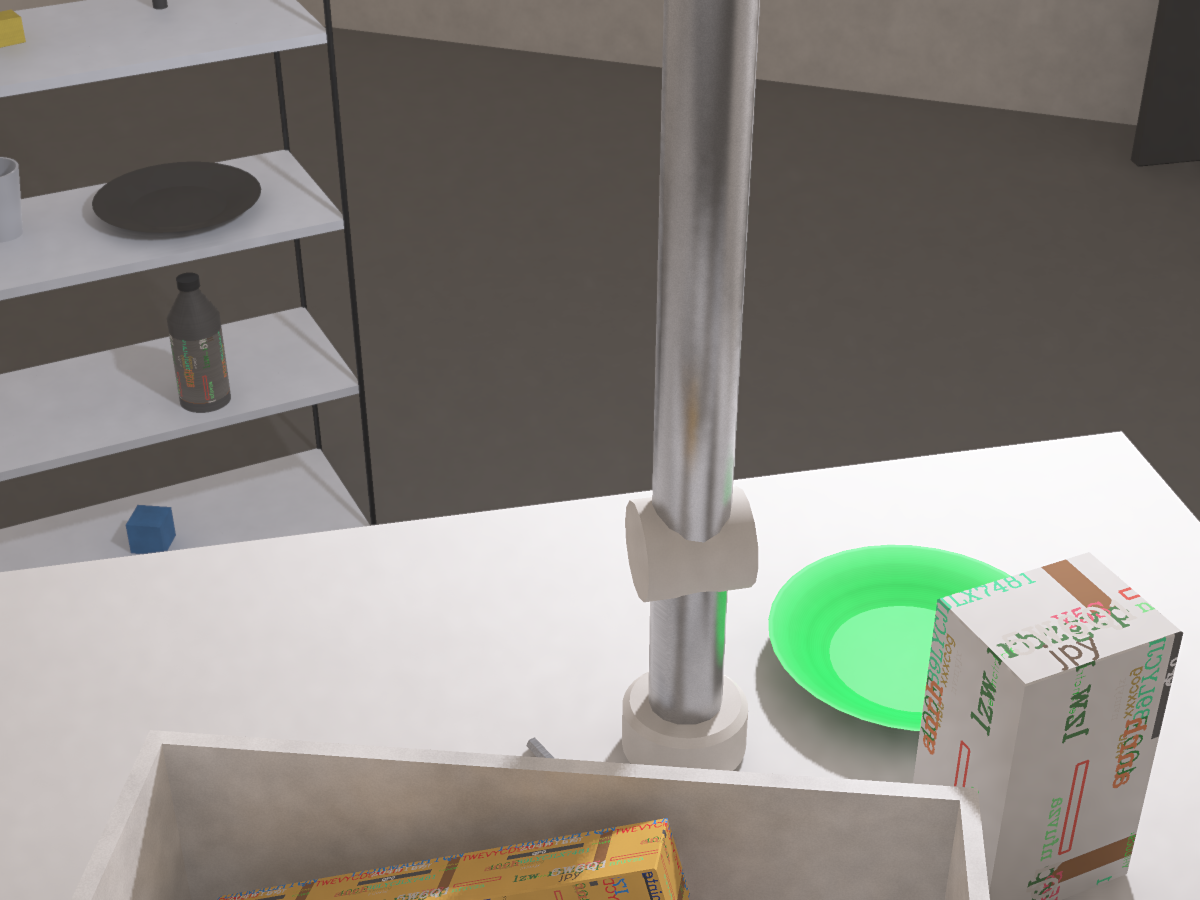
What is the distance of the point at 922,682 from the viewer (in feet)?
3.328

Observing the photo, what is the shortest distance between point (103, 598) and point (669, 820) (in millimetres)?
454

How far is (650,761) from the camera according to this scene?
0.942 metres

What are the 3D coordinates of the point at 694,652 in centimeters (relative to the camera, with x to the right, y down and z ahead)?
(4.9, 10.6, 91.2)

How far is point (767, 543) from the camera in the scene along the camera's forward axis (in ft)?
3.723

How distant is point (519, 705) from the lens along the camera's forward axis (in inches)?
39.54

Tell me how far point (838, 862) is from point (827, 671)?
226 millimetres

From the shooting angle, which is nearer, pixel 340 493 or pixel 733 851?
pixel 733 851

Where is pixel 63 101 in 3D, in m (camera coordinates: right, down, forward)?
(-1.231, -0.799, 4.005)

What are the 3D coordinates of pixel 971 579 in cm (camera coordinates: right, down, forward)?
(22.9, 8.0, 107.4)

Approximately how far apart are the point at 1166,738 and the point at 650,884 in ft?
1.259

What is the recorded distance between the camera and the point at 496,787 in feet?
2.618

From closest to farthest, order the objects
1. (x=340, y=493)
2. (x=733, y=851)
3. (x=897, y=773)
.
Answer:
(x=733, y=851)
(x=897, y=773)
(x=340, y=493)

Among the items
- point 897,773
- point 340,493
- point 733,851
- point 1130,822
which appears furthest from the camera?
point 340,493

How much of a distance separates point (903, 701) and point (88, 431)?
1601mm

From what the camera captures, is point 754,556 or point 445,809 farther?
point 754,556

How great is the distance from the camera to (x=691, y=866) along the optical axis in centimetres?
81.3

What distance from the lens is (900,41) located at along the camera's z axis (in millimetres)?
3952

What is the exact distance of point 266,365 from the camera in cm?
248.5

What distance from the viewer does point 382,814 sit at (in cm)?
81.5

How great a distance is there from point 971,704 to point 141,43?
5.315ft

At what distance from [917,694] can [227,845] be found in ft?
1.318

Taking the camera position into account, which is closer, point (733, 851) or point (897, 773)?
point (733, 851)
